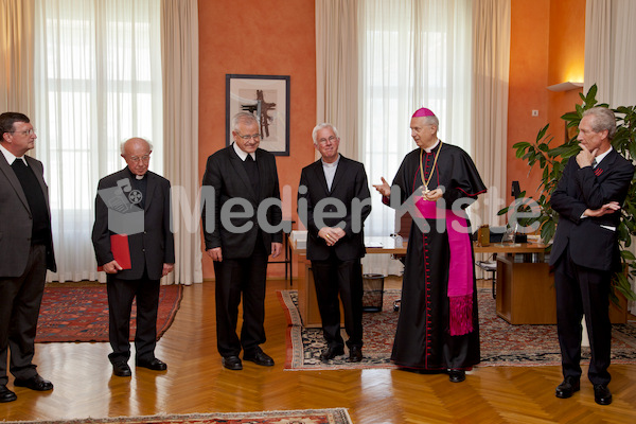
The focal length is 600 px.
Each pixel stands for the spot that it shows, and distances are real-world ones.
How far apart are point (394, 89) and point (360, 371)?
4803mm

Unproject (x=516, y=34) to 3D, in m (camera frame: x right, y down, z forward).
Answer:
(2.75, -2.46, 8.37)

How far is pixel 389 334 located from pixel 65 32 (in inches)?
219

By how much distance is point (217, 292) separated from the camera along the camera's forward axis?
173 inches

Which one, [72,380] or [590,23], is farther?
[590,23]

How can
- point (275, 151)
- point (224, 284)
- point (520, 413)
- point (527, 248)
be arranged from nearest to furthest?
point (520, 413)
point (224, 284)
point (527, 248)
point (275, 151)

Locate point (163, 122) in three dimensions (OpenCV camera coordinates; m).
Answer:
(-1.98, -1.15, 7.75)

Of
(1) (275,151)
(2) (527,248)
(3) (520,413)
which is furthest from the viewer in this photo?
(1) (275,151)

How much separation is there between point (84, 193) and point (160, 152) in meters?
1.10

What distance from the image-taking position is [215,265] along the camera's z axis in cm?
440

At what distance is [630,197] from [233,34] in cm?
533

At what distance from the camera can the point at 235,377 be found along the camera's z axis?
4.20 m

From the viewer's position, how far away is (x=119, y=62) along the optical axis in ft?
25.4

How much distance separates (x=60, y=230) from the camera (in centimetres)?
773

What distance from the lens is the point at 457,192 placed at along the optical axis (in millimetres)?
4148

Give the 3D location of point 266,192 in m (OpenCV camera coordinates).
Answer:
(-0.37, -0.14, 4.41)

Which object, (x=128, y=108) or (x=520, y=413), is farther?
(x=128, y=108)

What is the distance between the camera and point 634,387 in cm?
402

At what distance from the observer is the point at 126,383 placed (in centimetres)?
407

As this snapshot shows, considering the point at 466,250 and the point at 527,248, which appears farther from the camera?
the point at 527,248

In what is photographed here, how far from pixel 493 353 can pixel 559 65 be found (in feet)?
16.0

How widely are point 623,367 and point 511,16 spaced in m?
5.49

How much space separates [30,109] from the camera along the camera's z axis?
7.57m
